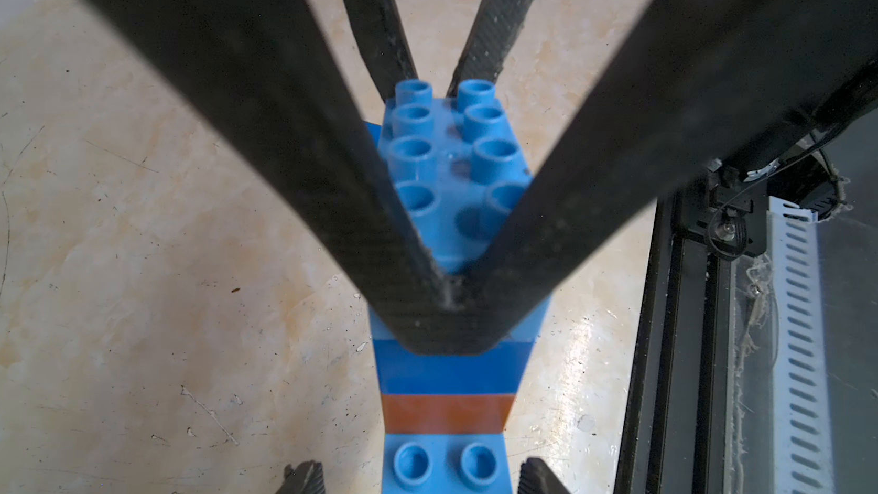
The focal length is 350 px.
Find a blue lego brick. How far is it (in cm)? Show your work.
Position in the image: (446, 476)
Edges: (382, 481), (510, 481)
Apparent size = 510 - 382 = 128 px
True size ≈ 3.0 cm
Depth = focal length · true size / apparent size = 350 · 3.0 / 128 = 8.2 cm
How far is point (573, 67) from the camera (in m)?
0.39
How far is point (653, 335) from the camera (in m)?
0.27
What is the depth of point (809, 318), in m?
0.28
